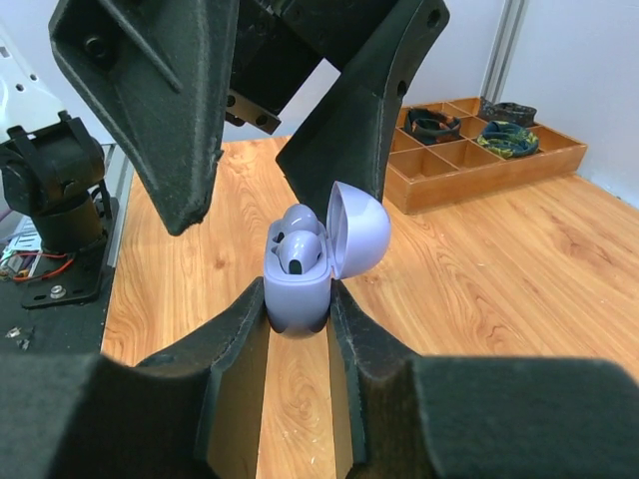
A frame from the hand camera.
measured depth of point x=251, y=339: 9.7 cm
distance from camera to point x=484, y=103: 70.3 cm
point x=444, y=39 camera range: 74.6 cm
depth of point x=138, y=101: 11.2 cm
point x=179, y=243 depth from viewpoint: 47.4 cm
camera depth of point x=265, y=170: 63.3 cm
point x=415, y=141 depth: 61.6 cm
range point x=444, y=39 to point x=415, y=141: 27.9 cm
